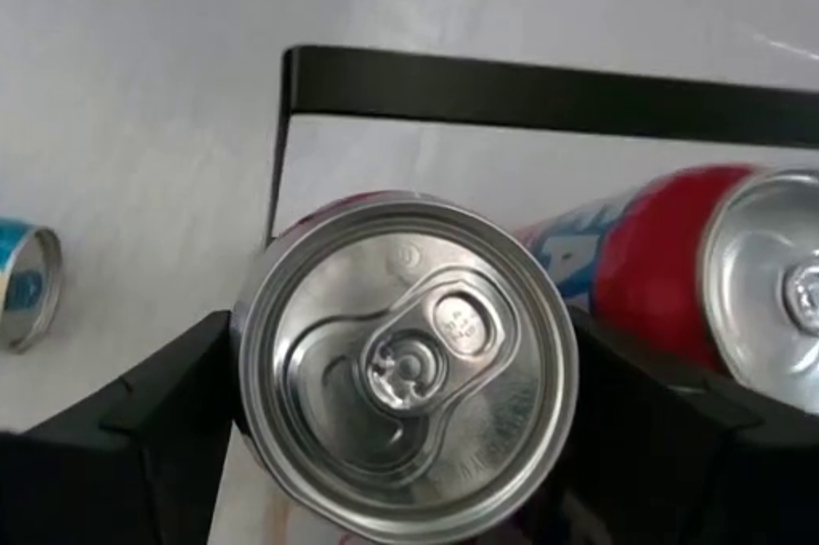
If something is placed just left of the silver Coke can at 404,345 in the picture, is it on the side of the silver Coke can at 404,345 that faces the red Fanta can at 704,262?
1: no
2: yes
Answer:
1
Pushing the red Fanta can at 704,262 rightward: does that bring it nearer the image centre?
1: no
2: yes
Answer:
1
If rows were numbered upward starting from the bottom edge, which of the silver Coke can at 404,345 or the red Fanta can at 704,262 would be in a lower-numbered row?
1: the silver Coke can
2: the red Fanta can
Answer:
1
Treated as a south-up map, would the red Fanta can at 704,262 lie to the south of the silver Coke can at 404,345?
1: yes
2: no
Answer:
1
